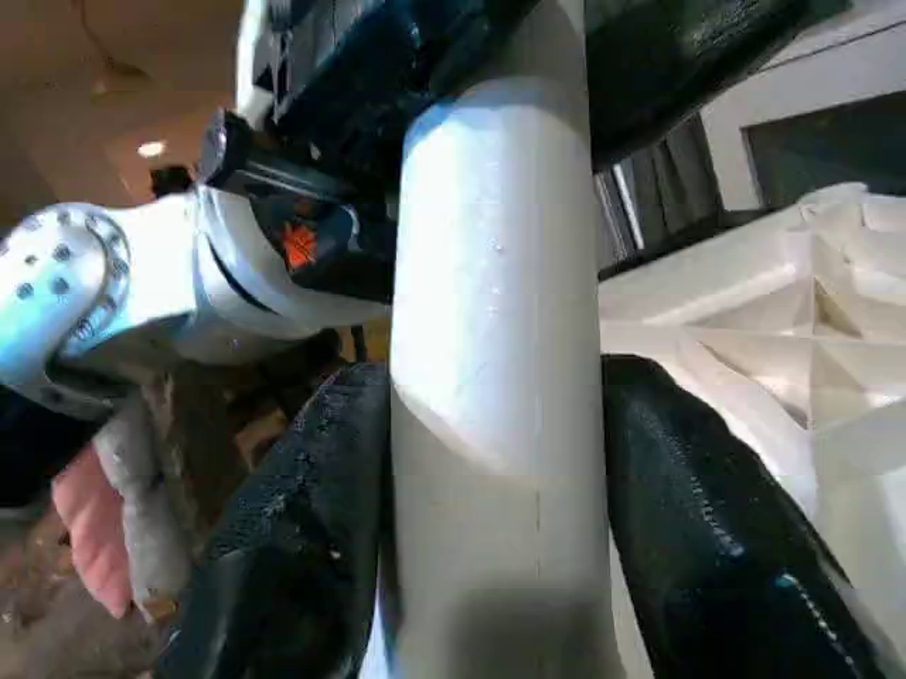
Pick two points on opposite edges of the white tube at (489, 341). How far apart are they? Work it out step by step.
Actual size ≈ 3.8 cm
Edge pixels: (392, 345), (597, 338)
Apparent size = sqrt((597 - 392)^2 + (345 - 338)^2) = 205 px
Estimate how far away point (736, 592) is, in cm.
6.4
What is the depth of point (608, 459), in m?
0.097
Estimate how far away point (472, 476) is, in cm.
9.0
